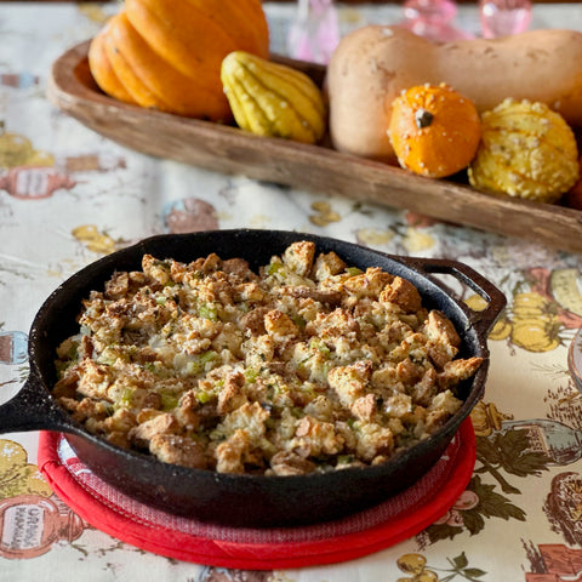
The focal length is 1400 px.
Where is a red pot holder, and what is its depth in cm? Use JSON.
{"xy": [260, 542], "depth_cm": 75.5}
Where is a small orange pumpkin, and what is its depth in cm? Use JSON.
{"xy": [434, 130], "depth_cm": 98.5}
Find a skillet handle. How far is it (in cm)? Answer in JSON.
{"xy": [472, 283], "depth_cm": 87.0}
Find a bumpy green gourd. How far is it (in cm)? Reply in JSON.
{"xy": [273, 98], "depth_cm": 105.8}
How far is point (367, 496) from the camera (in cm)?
75.7
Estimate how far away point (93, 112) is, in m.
1.089
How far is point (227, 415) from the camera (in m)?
0.768
